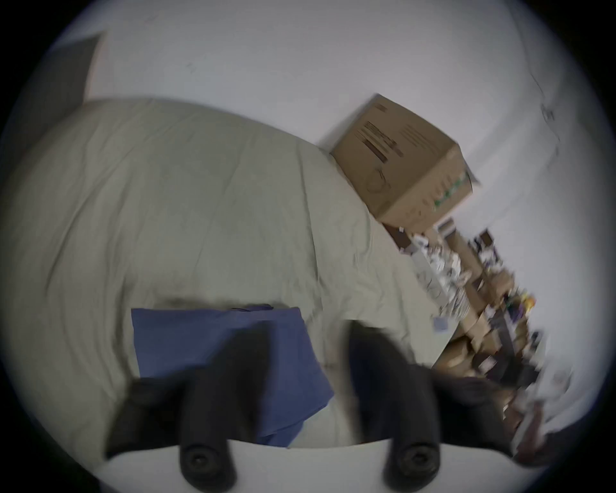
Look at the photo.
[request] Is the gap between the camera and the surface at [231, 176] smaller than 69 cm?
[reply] yes
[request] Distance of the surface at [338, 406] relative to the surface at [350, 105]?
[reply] The distance is about 120.9 cm.
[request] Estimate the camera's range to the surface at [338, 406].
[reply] It's 21.0 cm away.
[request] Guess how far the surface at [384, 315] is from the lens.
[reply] The surface at [384, 315] sits about 39.6 cm away.
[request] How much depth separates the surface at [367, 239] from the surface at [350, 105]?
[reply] The surface at [350, 105] sits 22.7 cm further back.
